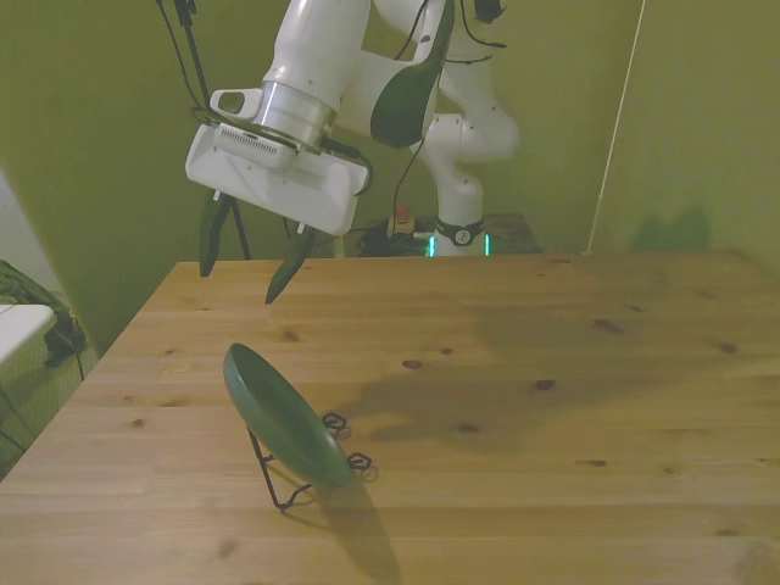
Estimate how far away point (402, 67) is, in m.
0.554
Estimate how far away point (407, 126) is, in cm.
56.1
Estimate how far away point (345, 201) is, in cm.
50.2
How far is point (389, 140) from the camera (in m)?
0.580
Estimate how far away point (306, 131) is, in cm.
49.6
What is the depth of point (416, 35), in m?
0.674
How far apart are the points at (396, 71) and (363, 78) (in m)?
0.039
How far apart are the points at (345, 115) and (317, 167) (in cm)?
11.2
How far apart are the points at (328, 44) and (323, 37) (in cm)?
0.8
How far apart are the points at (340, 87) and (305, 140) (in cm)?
7.4
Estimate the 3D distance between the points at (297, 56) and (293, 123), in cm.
6.6
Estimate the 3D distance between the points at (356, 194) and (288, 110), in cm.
10.9
